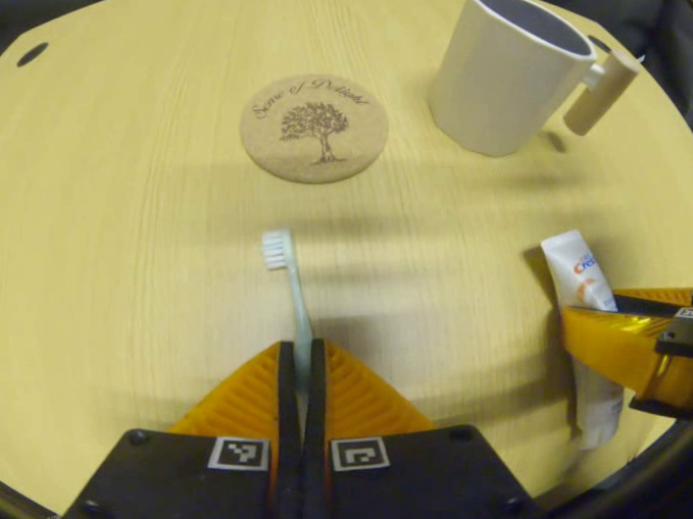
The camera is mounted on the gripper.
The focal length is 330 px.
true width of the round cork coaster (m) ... 0.090
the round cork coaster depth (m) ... 0.193
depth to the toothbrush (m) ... 0.167
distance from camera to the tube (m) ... 0.134
